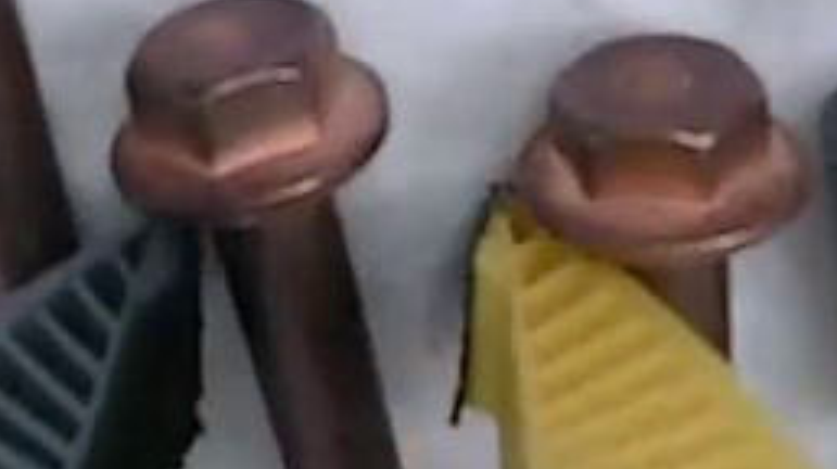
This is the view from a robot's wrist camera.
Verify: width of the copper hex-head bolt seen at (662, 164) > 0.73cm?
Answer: Yes
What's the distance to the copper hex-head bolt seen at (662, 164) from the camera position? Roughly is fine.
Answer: 10cm
